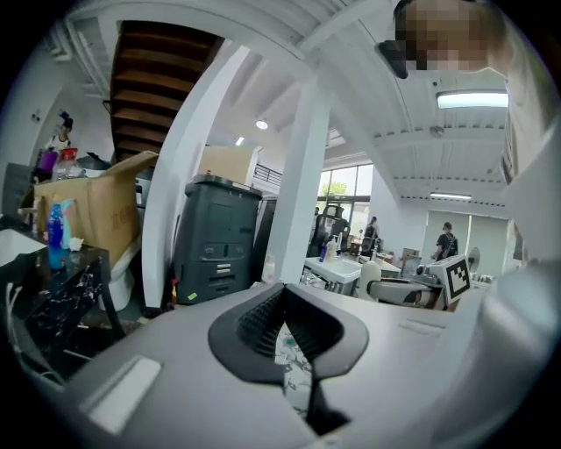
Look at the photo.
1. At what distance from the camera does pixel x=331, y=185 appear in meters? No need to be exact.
6.3
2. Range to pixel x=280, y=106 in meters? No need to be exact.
3.7
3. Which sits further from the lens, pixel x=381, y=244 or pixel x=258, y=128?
pixel x=258, y=128
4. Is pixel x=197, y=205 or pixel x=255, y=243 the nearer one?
pixel x=197, y=205
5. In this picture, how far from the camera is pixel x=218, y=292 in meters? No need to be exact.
0.9
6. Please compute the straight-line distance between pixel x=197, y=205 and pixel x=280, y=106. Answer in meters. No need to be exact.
4.8
